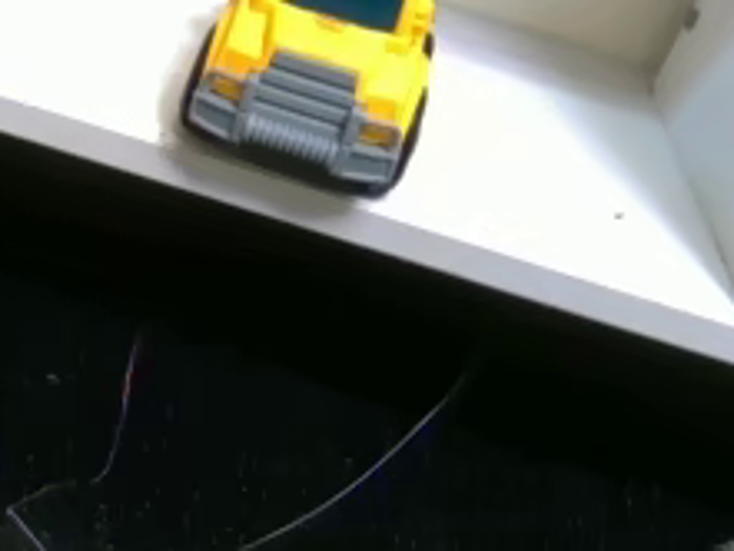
What's the camera depth reading for the spot at pixel (463, 443) in inches?
15.2
From the camera, how far is the spot at pixel (386, 61) in inches?
10.8
depth of the spot at pixel (705, 94)
Measure in inches.
16.3
Please report the distance between the lens and the spot at pixel (732, 469). Measure in inches.
16.7
In this picture, how far from the camera is the spot at pixel (539, 107) in inches?
16.2
